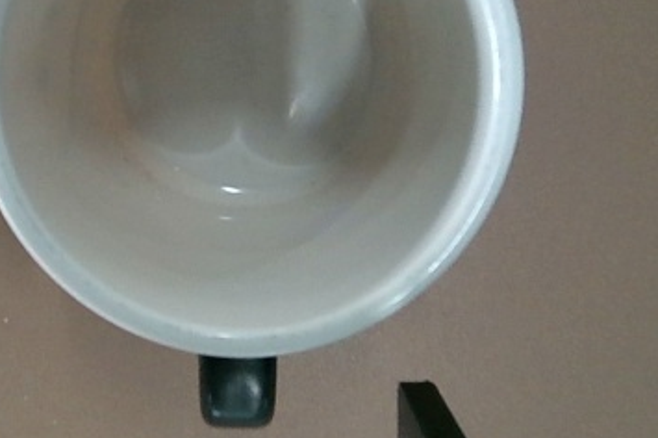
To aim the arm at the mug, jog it 0.6 in to the right and 2.9 in up.
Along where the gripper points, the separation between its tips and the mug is 2.0 in.
